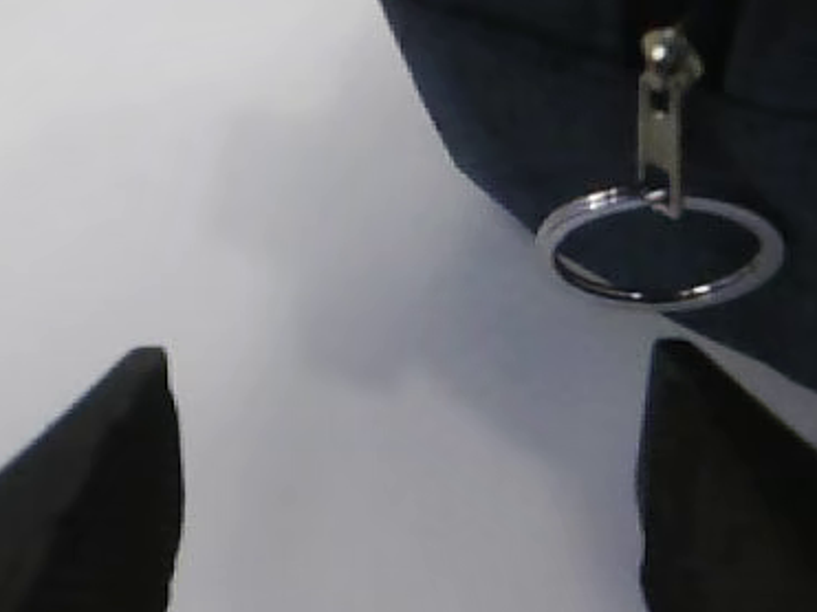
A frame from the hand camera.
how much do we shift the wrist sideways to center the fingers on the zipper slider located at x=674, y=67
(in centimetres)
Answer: From here, 3 centimetres to the right.
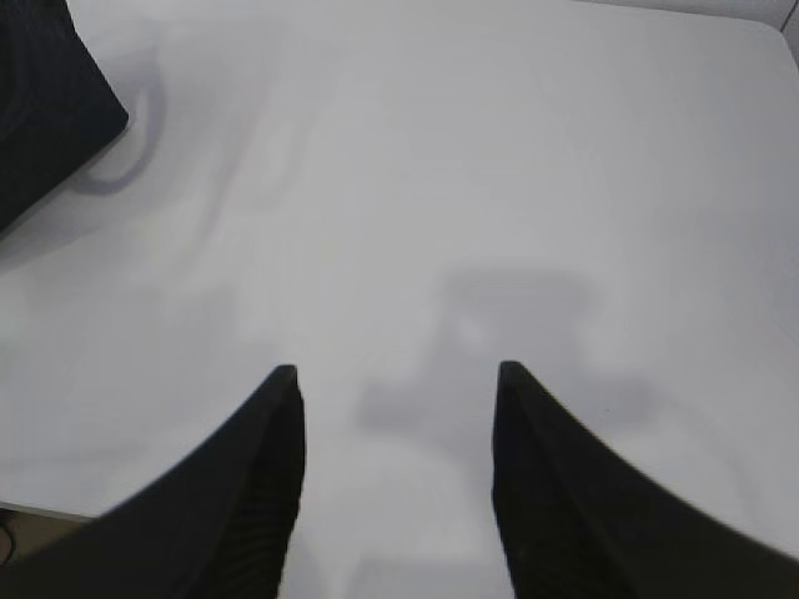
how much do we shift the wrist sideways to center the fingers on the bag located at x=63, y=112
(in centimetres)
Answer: From here, 24 centimetres to the left.
